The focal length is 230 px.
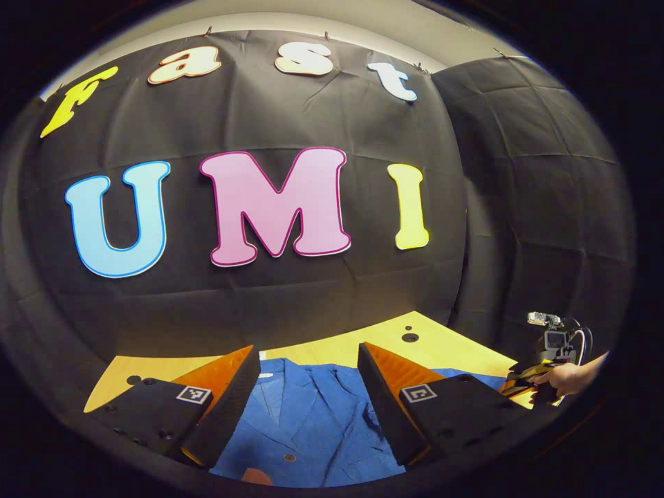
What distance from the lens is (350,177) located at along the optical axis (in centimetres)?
61.1

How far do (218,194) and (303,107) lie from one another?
1.249ft

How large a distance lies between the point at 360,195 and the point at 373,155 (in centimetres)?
16.8

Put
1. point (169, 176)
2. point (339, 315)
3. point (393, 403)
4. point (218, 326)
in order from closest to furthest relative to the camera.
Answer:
point (393, 403)
point (169, 176)
point (218, 326)
point (339, 315)

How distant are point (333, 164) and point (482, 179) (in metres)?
0.726

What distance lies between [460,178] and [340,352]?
93.4 cm

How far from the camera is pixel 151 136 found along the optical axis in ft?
1.164

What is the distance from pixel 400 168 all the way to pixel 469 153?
1.617 ft

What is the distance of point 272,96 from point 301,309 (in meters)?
0.725

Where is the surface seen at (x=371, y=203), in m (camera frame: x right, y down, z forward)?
(0.120, -0.158, 0.652)

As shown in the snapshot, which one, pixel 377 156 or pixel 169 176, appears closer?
pixel 169 176

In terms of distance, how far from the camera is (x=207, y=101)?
405mm

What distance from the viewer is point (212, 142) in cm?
44.2

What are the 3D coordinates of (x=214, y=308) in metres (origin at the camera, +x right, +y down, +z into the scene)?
(-0.314, 0.185, 0.518)

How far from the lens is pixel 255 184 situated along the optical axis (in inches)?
19.88

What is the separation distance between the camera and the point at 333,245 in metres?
0.617

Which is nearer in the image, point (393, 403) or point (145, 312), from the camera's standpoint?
point (393, 403)

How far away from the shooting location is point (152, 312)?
436 millimetres

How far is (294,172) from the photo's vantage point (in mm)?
539

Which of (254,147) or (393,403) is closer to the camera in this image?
(393,403)

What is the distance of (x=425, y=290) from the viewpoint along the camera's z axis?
83.1cm

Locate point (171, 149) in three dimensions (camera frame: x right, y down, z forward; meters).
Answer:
(-0.393, -0.295, 0.396)

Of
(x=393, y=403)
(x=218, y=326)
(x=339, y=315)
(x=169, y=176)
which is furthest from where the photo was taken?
(x=339, y=315)
